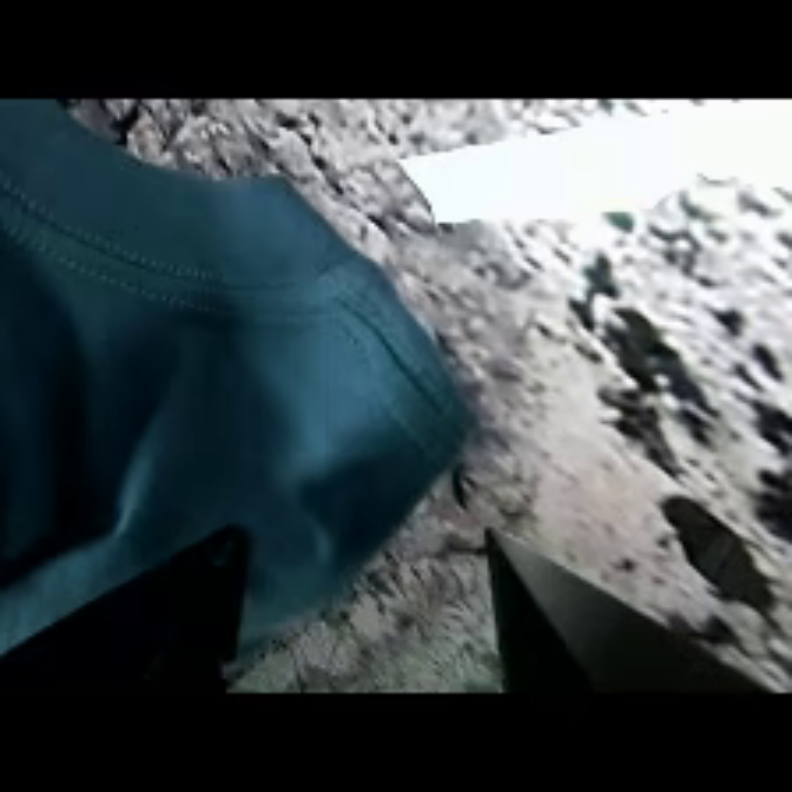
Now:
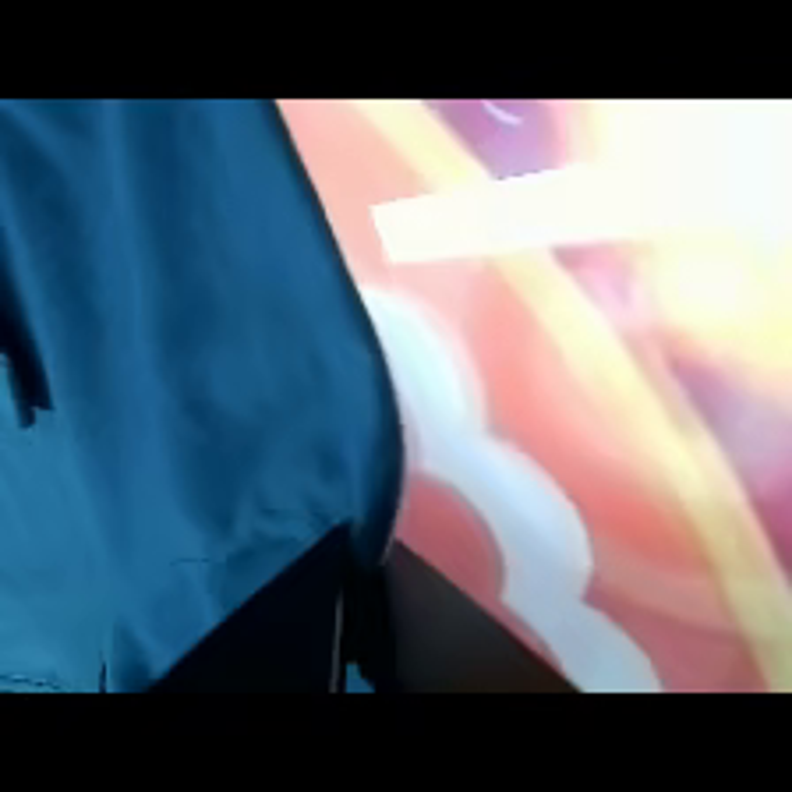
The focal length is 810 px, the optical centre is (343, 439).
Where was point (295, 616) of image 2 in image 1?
on the gripper
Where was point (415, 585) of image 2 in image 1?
on the gripper
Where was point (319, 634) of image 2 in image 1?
on the gripper
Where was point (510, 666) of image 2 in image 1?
on the gripper
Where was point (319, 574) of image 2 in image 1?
on the gripper
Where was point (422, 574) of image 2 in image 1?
on the gripper
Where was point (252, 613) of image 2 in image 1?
on the gripper
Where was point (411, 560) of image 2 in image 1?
on the gripper
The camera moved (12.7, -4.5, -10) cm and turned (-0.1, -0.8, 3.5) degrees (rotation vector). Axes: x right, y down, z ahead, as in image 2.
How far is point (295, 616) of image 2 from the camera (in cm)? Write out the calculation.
Same point in image 1: it moves with the camera, so can't triangulate
Depth by eye ≈ 11.8 cm
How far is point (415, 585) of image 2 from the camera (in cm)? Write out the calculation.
Same point in image 1: it moves with the camera, so can't triangulate
Depth by eye ≈ 13.3 cm
